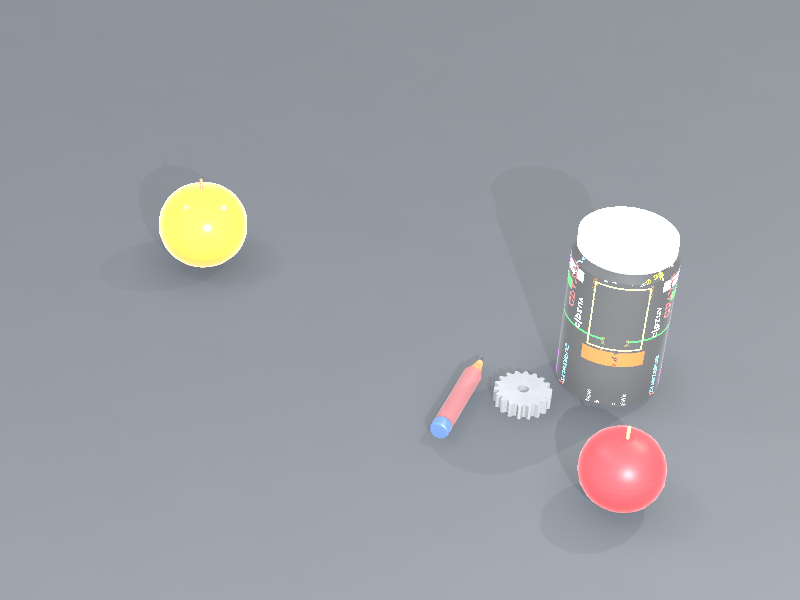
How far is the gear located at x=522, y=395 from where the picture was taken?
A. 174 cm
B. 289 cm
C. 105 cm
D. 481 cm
C
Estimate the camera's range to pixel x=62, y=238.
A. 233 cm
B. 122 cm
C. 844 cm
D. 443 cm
B
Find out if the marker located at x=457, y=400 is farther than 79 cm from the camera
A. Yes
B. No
A
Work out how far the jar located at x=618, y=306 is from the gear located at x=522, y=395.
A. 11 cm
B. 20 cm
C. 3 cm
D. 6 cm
A
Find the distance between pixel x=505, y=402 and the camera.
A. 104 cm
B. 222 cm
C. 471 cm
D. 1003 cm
A
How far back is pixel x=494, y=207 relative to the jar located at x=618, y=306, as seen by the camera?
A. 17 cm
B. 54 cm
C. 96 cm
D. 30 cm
D
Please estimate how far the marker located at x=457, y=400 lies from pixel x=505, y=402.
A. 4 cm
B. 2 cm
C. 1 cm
A
